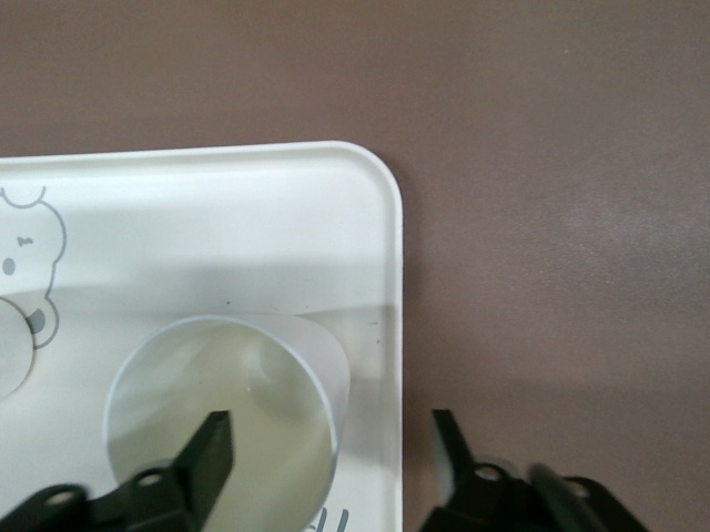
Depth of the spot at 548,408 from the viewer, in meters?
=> about 0.197 m
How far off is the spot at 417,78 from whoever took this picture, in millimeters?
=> about 206 mm
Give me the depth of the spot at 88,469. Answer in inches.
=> about 9.2 in
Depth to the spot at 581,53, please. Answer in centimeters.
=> about 19.4 cm
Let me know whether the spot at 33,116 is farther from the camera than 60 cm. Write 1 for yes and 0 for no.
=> 0
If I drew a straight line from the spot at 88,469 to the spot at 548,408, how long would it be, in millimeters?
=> about 243 mm
